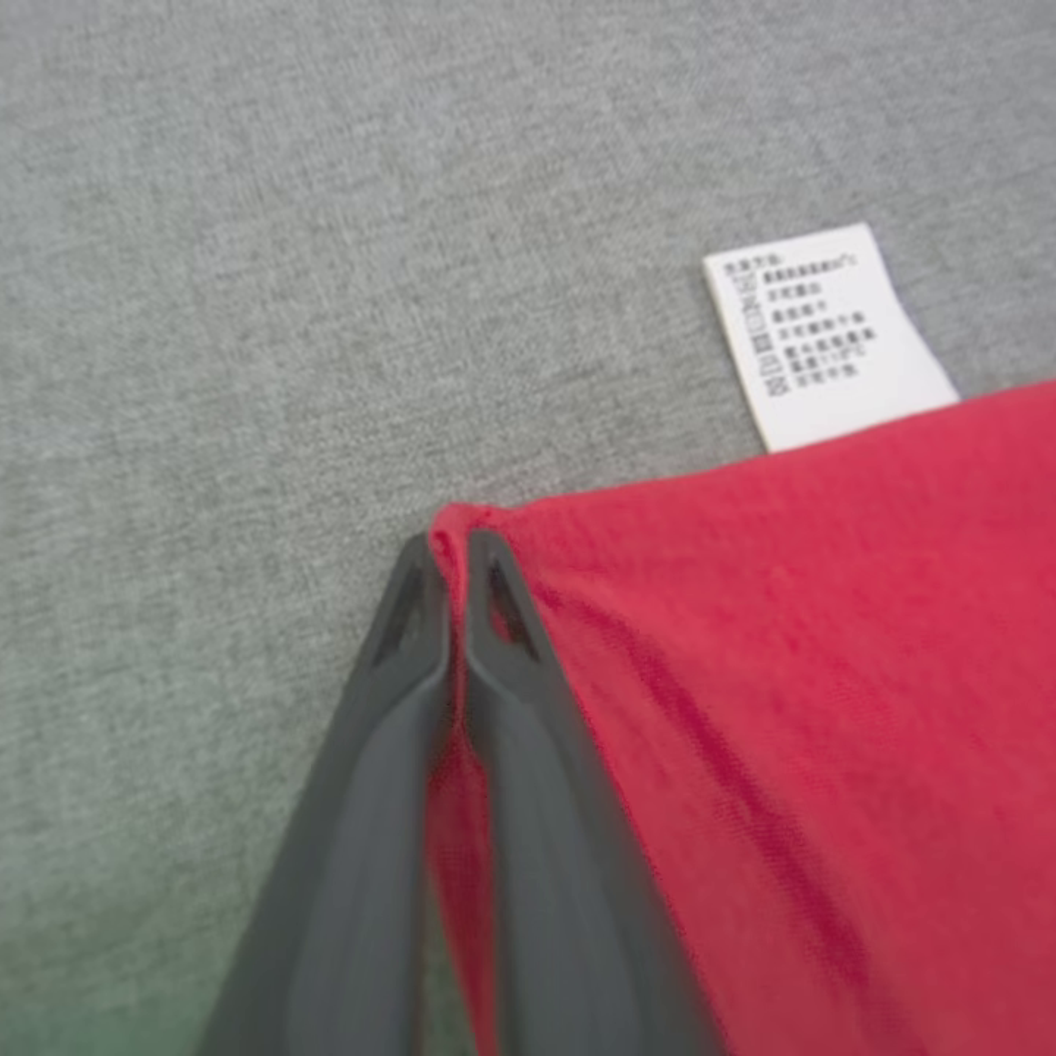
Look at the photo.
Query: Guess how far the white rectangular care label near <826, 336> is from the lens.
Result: Roughly 10 cm from the viewpoint.
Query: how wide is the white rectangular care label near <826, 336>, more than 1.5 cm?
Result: yes
